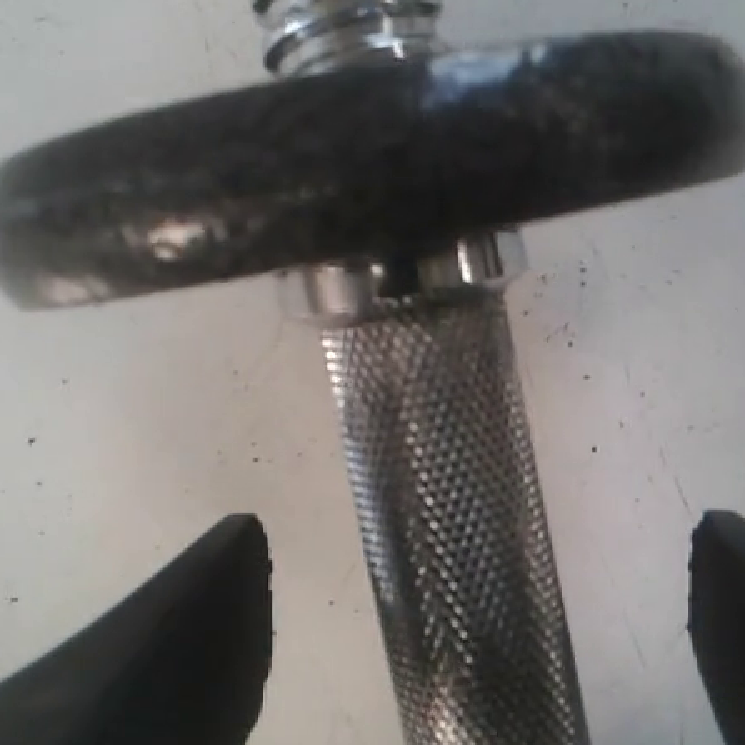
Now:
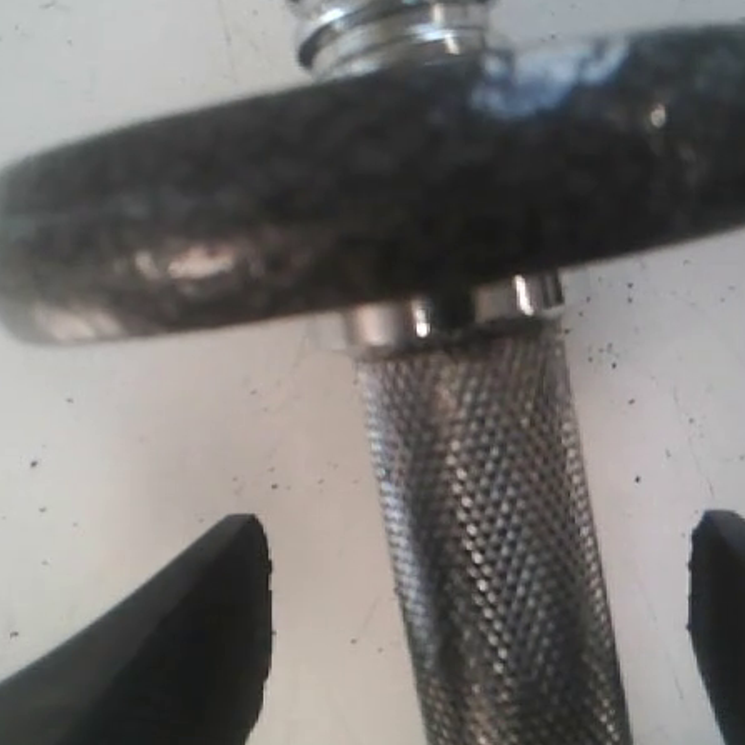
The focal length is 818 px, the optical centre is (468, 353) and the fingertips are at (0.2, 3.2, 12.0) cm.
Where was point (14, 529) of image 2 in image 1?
[12, 502]
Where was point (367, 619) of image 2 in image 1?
[343, 581]
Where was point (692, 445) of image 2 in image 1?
[644, 417]
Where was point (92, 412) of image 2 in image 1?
[86, 392]
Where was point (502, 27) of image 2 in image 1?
[445, 36]
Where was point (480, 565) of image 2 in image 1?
[432, 508]
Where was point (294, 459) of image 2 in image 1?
[274, 434]
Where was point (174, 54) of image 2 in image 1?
[157, 61]
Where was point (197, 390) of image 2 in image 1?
[183, 370]
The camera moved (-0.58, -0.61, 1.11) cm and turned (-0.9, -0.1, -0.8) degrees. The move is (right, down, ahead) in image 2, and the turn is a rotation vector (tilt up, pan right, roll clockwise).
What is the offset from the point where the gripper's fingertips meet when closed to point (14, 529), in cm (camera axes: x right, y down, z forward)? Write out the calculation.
Match in image 1: (12, 502)
Lens distortion: small
With the camera's turn undone = (12, 502) rotated by (0.9, 0.1, 0.8) degrees = (13, 482)
Disparity in y = 482 − 529 = -47 px
Pixels from centre = 482 − 353 = 129 px
Depth = (focal length × move down − pixels from centre × move ahead) ÷ disparity = (818 × (-0.61) − 129 × 1.11) ÷ (-47) = (-498.98 − 143.19) ÷ (-47) = -642.17 ÷ (-47) = 13.7 cm
Right of the camera = (x − centre x) × depth ÷ focal length = (14 − 468) × 13.7 ÷ 818 = -7.6 cm
Down from the camera = (y − centre y) × depth ÷ focal length = (529 − 353) × 13.7 ÷ 818 = 2.9 cm
Offset = (right, down, depth) − fingertips = (-7.6, 2.9, 13.7) − (0.2, 3.2, 12.0) = (-7.8, -0.3, 1.7) cm
Between the fingers? no
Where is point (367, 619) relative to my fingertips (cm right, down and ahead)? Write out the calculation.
Match in image 1: (343, 581)
Lens distortion: small
With the camera's turn undone = (343, 581) rotated by (0.9, 0.1, 0.8) degrees = (342, 565)
Disparity in y = 565 − 619 = -54 px
Pixels from centre = 565 − 353 = 212 px
Depth = (focal length × move down − pixels from centre × move ahead) ÷ disparity = (818 × (-0.61) − 212 × 1.11) ÷ (-54) = (-498.98 − 235.32) ÷ (-54) = -734.3 ÷ (-54) = 13.6 cm
Right of the camera = (x − centre x) × depth ÷ focal length = (367 − 468) × 13.6 ÷ 818 = -1.7 cm
Down from the camera = (y − centre y) × depth ÷ focal length = (619 − 353) × 13.6 ÷ 818 = 4.4 cm
Offset = (right, down, depth) − fingertips = (-1.7, 4.4, 13.6) − (0.2, 3.2, 12.0) = (-1.9, 1.2, 1.6) cm
Between the fingers? maybe
